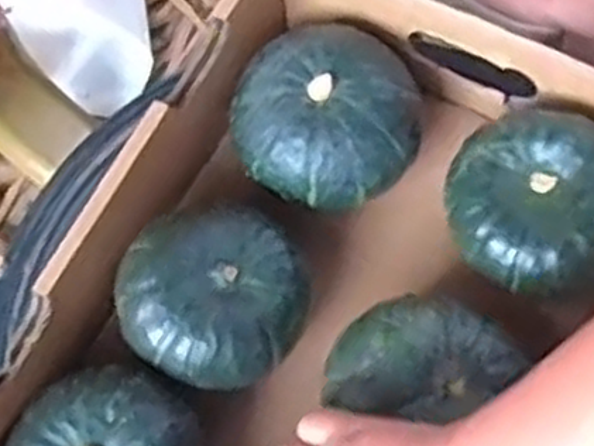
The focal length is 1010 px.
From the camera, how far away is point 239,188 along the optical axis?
56.4cm

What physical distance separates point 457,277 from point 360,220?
6.3 centimetres

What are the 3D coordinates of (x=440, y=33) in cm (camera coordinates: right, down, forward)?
(7.8, -10.3, 54.4)

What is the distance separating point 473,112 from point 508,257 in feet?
0.386

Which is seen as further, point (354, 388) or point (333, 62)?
point (333, 62)

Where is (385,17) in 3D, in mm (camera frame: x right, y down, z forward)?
(49, -114, 556)

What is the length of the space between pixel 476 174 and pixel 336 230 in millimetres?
91

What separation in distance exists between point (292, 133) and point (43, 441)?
19.6 centimetres

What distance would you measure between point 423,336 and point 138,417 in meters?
0.139

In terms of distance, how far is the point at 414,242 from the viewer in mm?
554

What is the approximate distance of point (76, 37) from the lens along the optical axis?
759 mm

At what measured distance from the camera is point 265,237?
1.686 feet

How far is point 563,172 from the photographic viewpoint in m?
0.506

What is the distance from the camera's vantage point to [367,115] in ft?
1.724

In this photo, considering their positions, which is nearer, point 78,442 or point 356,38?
point 78,442

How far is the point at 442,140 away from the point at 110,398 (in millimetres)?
235

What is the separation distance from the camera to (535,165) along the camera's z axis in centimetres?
50.9

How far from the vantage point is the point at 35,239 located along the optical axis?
1.922ft

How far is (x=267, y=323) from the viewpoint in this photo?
19.37 inches

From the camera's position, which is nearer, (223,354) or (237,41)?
(223,354)

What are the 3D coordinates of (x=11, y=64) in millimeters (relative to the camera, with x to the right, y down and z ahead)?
(-184, -103, 652)
